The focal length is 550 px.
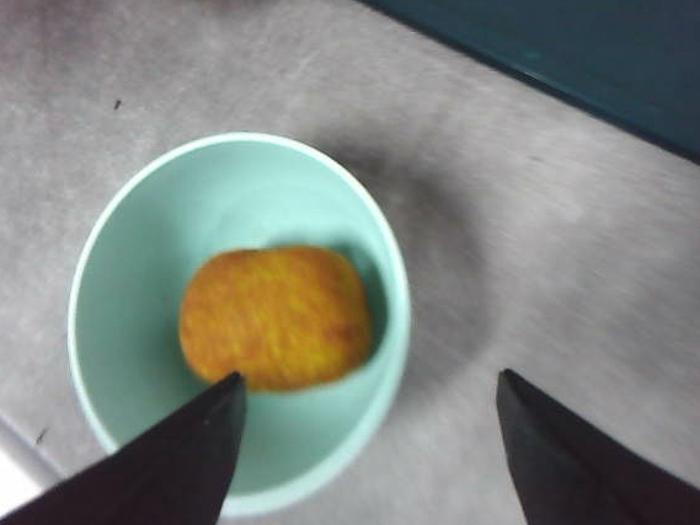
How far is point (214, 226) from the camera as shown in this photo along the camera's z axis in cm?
22.5

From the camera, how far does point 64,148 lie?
27.7 cm

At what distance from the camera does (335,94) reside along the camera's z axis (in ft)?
0.793

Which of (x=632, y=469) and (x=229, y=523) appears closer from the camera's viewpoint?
(x=632, y=469)

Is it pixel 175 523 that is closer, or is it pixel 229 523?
pixel 175 523

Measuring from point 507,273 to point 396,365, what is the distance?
0.070m

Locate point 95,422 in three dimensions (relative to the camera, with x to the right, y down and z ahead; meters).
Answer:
(-0.081, 0.051, 0.182)

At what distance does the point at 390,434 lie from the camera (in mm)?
217

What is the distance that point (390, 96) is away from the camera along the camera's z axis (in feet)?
0.769

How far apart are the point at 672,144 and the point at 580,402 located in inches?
3.92

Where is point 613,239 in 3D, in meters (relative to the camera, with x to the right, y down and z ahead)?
(0.098, -0.009, 0.203)

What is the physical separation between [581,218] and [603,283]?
0.084 feet

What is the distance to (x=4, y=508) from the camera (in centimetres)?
26.0

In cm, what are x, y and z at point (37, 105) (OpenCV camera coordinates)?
(-15.7, -7.9, 28.5)

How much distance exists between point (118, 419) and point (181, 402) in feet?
0.085

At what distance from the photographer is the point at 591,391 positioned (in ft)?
0.652

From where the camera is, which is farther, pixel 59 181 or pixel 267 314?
pixel 59 181

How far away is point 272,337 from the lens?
0.187 metres

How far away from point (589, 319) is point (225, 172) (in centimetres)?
14.5

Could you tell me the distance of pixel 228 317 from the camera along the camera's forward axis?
19.2 cm

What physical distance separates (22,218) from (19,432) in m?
0.101

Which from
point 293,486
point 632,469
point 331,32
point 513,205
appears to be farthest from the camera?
point 331,32

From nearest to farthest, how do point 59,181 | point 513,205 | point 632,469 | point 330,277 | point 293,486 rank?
point 632,469
point 293,486
point 330,277
point 513,205
point 59,181
